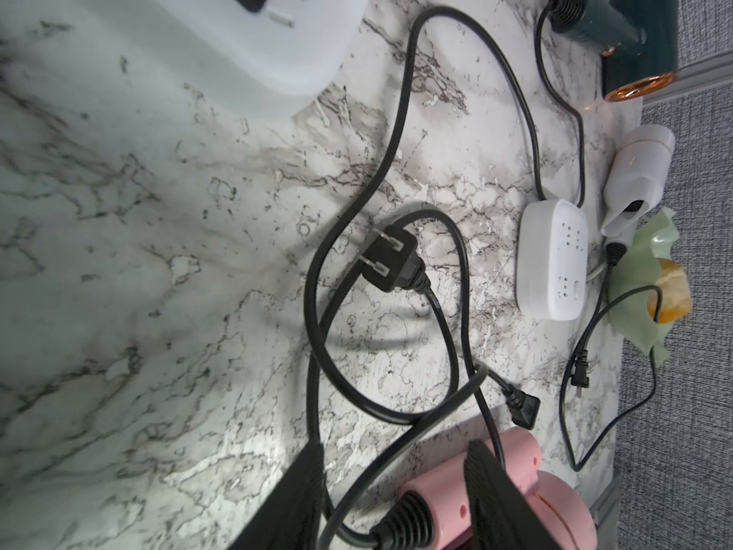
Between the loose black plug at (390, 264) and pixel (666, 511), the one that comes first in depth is the loose black plug at (390, 264).
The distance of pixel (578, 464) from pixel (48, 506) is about 50 centimetres.
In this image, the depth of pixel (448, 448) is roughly 20 centimetres.
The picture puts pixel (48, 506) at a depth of 9 centimetres.
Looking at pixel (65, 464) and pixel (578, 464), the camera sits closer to pixel (65, 464).
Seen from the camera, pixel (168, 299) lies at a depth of 10 centimetres.
